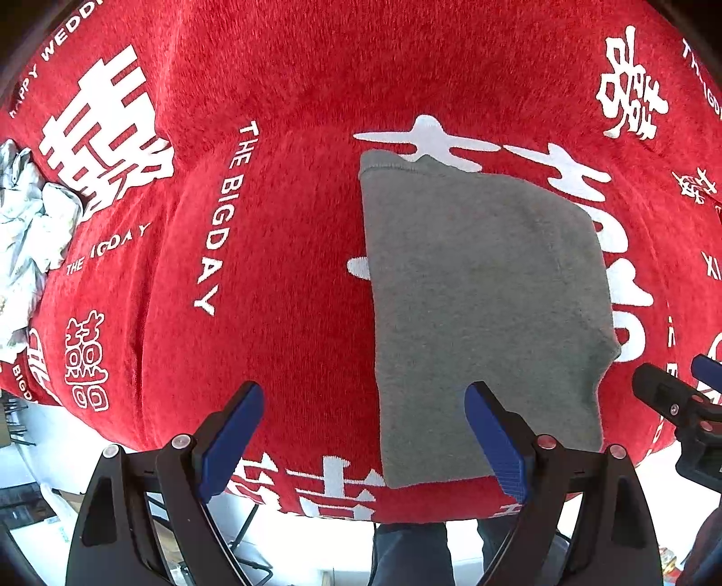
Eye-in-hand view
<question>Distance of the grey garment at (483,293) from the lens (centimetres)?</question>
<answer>20</answer>
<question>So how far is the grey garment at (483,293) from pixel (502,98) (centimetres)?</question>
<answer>28</answer>
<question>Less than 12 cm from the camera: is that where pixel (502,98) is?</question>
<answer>no</answer>
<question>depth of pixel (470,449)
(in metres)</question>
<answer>0.18</answer>
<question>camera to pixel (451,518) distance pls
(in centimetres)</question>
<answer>23</answer>
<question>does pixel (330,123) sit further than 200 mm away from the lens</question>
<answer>yes</answer>
